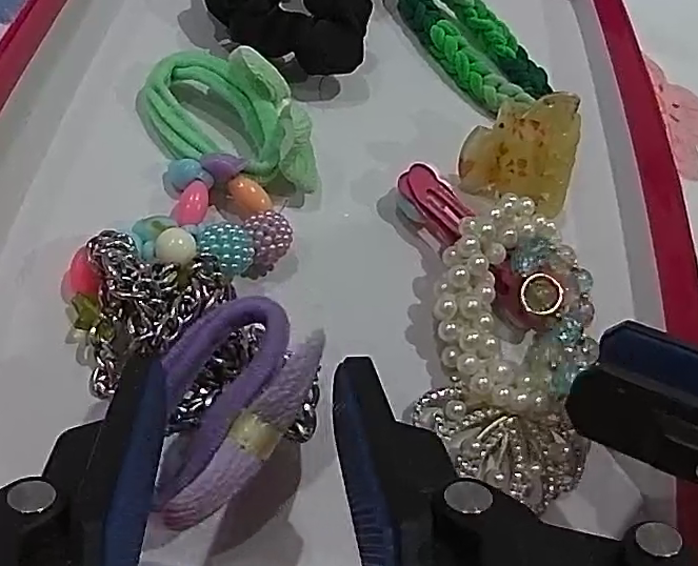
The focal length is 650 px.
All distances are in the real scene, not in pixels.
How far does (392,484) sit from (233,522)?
60mm

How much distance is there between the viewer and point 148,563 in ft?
0.39

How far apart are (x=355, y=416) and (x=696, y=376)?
9.7 centimetres

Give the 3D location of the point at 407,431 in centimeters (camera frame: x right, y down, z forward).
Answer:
(0.9, 2.3, 9.8)

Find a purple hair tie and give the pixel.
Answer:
[237,413]

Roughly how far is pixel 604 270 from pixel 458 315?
0.08 metres

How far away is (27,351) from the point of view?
12.6cm

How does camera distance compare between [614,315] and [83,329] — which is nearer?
[83,329]

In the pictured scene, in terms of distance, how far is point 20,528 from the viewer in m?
0.07

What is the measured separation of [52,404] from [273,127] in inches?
3.57

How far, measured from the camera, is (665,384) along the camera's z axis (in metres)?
0.14

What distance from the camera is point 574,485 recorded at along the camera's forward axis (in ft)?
0.55

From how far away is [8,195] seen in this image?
0.14 m

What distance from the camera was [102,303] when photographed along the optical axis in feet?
0.43

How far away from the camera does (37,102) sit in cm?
14.7

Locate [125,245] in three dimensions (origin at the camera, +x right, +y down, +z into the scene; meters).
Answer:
(-0.048, -0.008, 0.135)

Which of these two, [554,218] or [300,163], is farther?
[554,218]

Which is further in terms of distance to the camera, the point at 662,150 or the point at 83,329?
the point at 662,150
